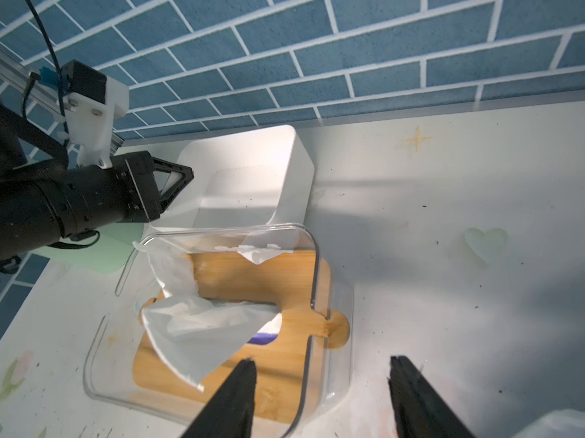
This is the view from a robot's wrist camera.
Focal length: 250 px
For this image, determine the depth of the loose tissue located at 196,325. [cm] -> Roughly 16.8 cm.
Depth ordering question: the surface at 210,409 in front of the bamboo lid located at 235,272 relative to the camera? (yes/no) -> Yes.
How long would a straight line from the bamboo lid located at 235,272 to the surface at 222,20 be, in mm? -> Roughly 295 mm.
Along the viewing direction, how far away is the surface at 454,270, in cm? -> Roughly 21.4 cm.
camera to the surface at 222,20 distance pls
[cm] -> Roughly 32.4 cm.
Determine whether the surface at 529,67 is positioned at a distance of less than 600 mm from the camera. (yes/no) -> Yes.
